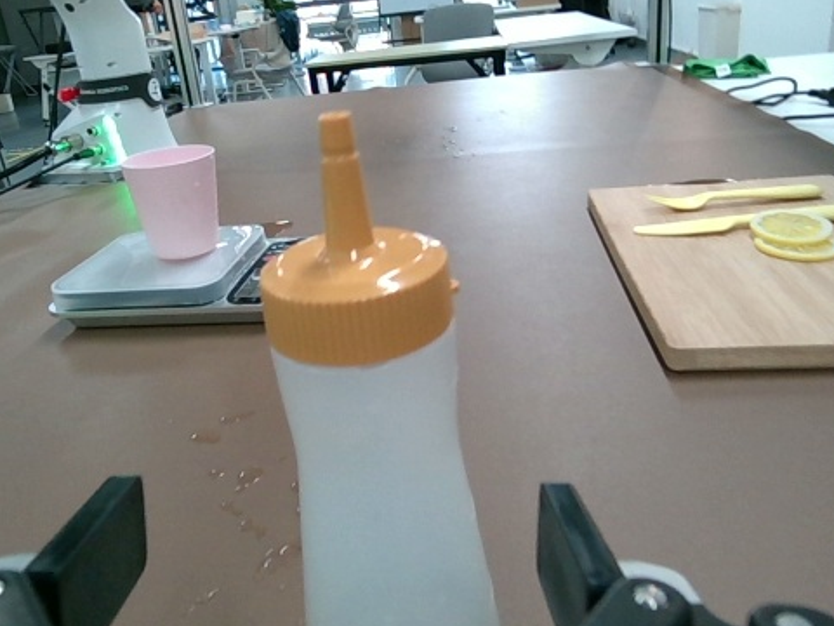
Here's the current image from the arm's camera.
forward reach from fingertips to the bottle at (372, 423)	0.015 m
